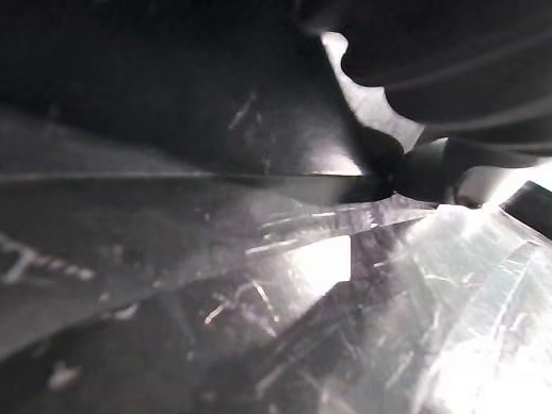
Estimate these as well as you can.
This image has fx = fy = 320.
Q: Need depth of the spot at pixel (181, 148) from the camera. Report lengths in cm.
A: 7.2
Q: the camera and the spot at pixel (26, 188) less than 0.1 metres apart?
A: yes
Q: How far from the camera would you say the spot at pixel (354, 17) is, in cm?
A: 6.6
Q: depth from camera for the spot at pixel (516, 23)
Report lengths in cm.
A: 5.2
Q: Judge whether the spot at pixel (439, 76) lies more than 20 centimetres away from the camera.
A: no
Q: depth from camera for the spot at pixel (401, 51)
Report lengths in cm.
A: 8.3
